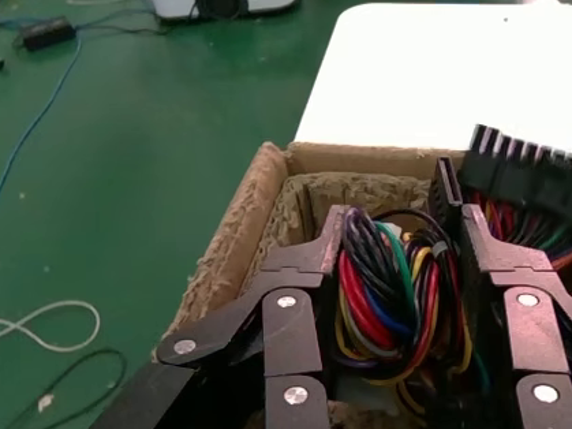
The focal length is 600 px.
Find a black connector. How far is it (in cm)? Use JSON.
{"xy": [51, 32], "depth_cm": 242.3}
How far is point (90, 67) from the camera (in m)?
2.288
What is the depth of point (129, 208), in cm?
172.2
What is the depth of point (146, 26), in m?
2.495
